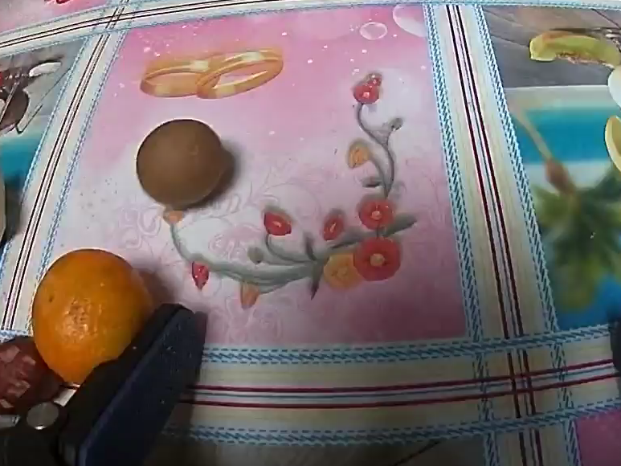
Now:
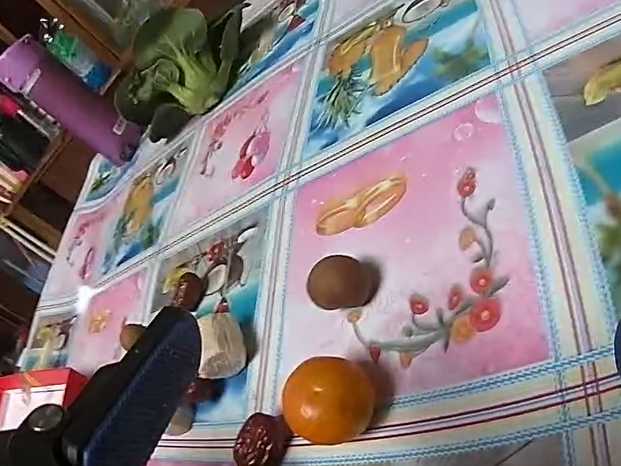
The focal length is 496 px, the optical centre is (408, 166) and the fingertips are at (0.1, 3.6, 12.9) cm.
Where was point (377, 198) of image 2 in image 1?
[238, 69]
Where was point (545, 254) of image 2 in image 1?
[467, 202]
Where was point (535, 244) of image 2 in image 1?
[454, 187]
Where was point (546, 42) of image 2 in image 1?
out of view
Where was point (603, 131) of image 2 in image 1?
[547, 91]
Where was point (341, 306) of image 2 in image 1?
[171, 198]
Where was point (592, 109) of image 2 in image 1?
[536, 65]
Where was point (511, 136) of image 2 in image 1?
[434, 57]
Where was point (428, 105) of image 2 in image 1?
out of view
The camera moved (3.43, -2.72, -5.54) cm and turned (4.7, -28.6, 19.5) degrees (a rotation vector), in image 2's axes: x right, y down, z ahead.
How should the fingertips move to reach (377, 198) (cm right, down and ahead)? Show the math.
In image 1: (238, 69)
Lens distortion: too large to triangulate
Depth by eye ≈ 23.3 cm
Right of the camera = (x − centre x) × depth ÷ focal length = (377 − 408) × 23.3 ÷ 496 = -1.5 cm
Down from the camera = (y − centre y) × depth ÷ focal length = (198 − 166) × 23.3 ÷ 496 = 1.5 cm
From the fingertips = (right, down, depth) − fingertips = (-1.5, 1.5, 23.3) − (0.1, 3.6, 12.9) = (-1.6, -2.1, 10.4) cm
If I closed now, would that point be between the fingertips? no
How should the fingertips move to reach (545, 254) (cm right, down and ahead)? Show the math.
In image 1: (467, 202)
Lens distortion: small
Without the rotation = (467, 202) rotated by (-4.7, 28.6, -19.5) degrees = (777, 180)
Disparity in x = 777 − 545 = 232 px
Pixels from centre = 777 − 408 = 369 px
Depth = (focal length × move right − pixels from centre × move ahead) ÷ disparity = (496 × 3.43 − 369 × (-5.54)) ÷ 232 = (1701.28 − (-2044.26)) ÷ 232 = 3745.54 ÷ 232 = 16.1 cm
Right of the camera ≈ 4.6 cm
Down from the camera ≈ 3.0 cm
From the fingertips = (right, down, depth) − fingertips = (4.6, 3.0, 16.1) − (0.1, 3.6, 12.9) = (4.5, -0.6, 3.2) cm
If I closed now, would that point be between the fingertips? no
